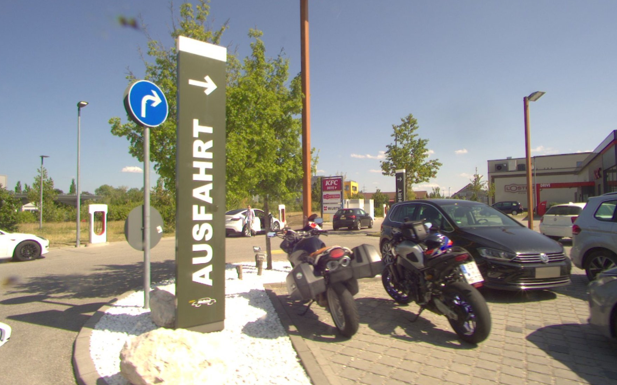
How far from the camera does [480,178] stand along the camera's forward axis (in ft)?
130

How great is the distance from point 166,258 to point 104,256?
9.48 feet

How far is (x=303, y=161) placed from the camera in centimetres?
716

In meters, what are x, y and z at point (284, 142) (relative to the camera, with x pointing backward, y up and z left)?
(-6.94, 0.97, 0.48)

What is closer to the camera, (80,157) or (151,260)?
(151,260)

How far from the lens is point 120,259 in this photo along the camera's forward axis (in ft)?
34.7

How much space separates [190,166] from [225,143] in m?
0.46

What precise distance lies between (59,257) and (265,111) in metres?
9.96

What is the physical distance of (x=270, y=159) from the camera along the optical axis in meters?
6.49

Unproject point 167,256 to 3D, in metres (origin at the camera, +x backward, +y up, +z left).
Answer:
(-10.66, -1.91, 4.37)

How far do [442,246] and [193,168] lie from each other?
2.88 m

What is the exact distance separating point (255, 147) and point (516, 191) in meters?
64.9

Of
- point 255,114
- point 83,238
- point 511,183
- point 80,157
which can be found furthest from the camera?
point 511,183

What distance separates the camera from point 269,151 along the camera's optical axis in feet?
19.8

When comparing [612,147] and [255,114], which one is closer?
[255,114]

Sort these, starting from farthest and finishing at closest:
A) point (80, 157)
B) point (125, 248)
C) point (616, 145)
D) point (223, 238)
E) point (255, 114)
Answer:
1. point (616, 145)
2. point (80, 157)
3. point (125, 248)
4. point (255, 114)
5. point (223, 238)

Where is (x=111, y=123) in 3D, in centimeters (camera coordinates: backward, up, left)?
(-544, 103, 310)

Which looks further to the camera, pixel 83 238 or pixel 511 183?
pixel 511 183

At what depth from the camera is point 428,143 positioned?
18.2 m

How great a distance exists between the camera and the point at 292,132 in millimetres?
8048

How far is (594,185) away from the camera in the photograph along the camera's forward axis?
115 ft

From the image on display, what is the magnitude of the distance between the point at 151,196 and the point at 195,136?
156 ft

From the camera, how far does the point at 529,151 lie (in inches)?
578
